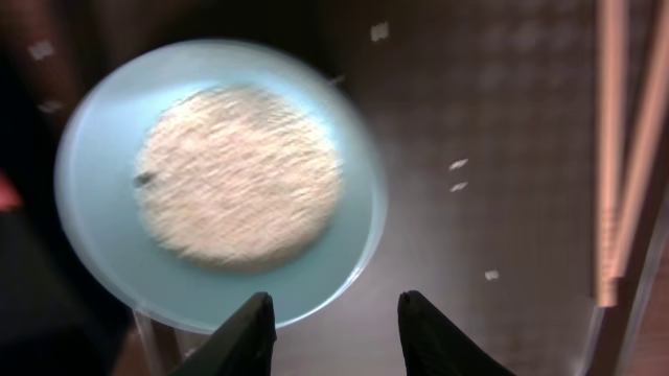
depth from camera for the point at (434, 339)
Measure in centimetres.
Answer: Roughly 6.5 cm
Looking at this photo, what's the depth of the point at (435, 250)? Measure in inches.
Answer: Roughly 7.8 in
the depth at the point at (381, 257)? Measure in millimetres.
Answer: Roughly 197 mm
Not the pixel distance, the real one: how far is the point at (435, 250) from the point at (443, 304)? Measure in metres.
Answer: Roughly 0.040 m
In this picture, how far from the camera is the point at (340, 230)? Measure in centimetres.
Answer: Roughly 16.6 cm
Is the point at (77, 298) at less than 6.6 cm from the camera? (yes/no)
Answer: No
